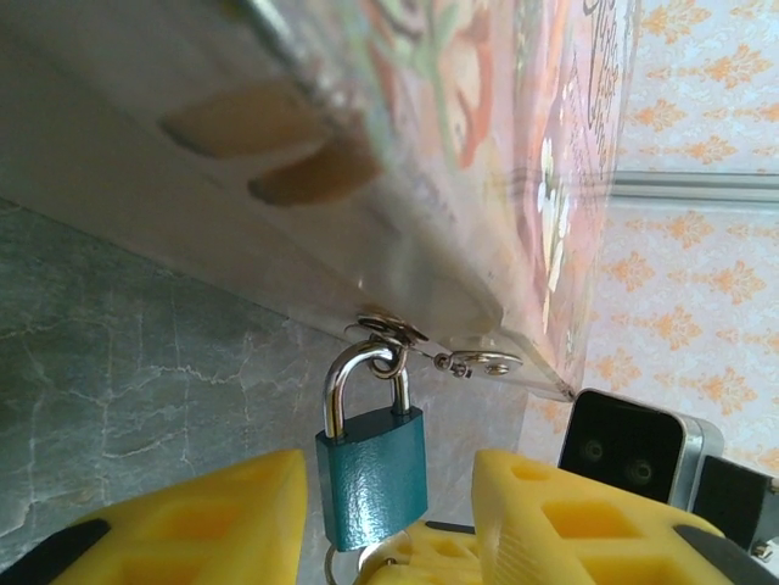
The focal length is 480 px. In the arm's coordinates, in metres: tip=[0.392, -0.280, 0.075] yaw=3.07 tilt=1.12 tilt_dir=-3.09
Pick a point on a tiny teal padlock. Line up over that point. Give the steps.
Tiny teal padlock: pixel (371, 460)
Going straight down, the gripper lands at: (367, 463)
Error right in the image ≈ 0.001 m
Error up in the image ≈ 0.000 m
Image right, in the arm's axes = (cos(yaw), sin(yaw)) = (cos(3.07), sin(3.07)) = (-0.997, 0.072)
Image up, in the arm's axes = (-sin(yaw), cos(yaw)) = (-0.072, -0.997)
Move = error right · image right + error up · image up = 0.001 · (-0.997, 0.072) + 0.000 · (-0.072, -0.997) = (-0.001, 0.000) m
Goal = tip + move = (0.392, -0.280) + (-0.001, 0.000) = (0.391, -0.280) m
Distance to move = √((-0.001)² + 0.000²) = 0.001 m
Lined up before the move (within 0.02 m)? 0.001 < 0.02, so yes
